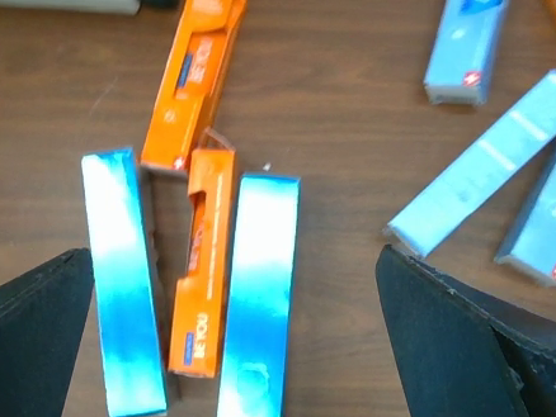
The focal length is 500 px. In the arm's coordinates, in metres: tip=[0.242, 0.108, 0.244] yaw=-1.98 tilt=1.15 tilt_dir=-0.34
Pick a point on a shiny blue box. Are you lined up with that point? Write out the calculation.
Shiny blue box: at (262, 273)
Where the gripper would land if it went straight down: (282, 298)
Error right in the picture ~ -0.013 m
Error up in the picture ~ 0.016 m
Picture right, in the arm's axes = (cos(yaw), sin(yaw)) = (cos(-1.98), sin(-1.98)) = (-0.398, -0.917)
Picture up, in the arm's axes = (-sin(yaw), cos(yaw)) = (0.917, -0.398)
Move = error right * picture right + error up * picture up = -0.013 * (-0.398, -0.917) + 0.016 * (0.917, -0.398) = (0.020, 0.006) m
Goal = tip + move = (0.242, 0.108) + (0.020, 0.006) = (0.262, 0.114) m
Length of the move = sqrt(0.020**2 + 0.006**2) = 0.021 m
Lined up (within 0.02 m)? 0.021 >= 0.02, so no
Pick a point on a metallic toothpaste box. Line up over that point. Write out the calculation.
Metallic toothpaste box: at (555, 100)
Where the gripper would land if it went straight down: (282, 298)
Error right in the picture ~ 0.188 m
Error up in the picture ~ 0.129 m
Picture right, in the arm's axes = (cos(yaw), sin(yaw)) = (cos(-1.98), sin(-1.98)) = (-0.398, -0.917)
Picture up, in the arm's axes = (-sin(yaw), cos(yaw)) = (0.917, -0.398)
Move = error right * picture right + error up * picture up = 0.188 * (-0.398, -0.917) + 0.129 * (0.917, -0.398) = (0.043, -0.224) m
Goal = tip + move = (0.242, 0.108) + (0.043, -0.224) = (0.285, -0.116) m
Length of the move = sqrt(0.043**2 + (-0.224)**2) = 0.228 m
Lined up before the move (within 0.02 m)? 0.228 >= 0.02, so no
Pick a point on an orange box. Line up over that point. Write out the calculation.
Orange box: at (189, 95)
Where the gripper would land if it went straight down: (282, 298)
Error right in the picture ~ -0.069 m
Error up in the picture ~ 0.156 m
Picture right, in the arm's axes = (cos(yaw), sin(yaw)) = (cos(-1.98), sin(-1.98)) = (-0.398, -0.917)
Picture up, in the arm's axes = (-sin(yaw), cos(yaw)) = (0.917, -0.398)
Move = error right * picture right + error up * picture up = -0.069 * (-0.398, -0.917) + 0.156 * (0.917, -0.398) = (0.171, 0.001) m
Goal = tip + move = (0.242, 0.108) + (0.171, 0.001) = (0.413, 0.109) m
Length of the move = sqrt(0.171**2 + 0.001**2) = 0.171 m
Lined up before the move (within 0.02 m)? 0.171 >= 0.02, so no
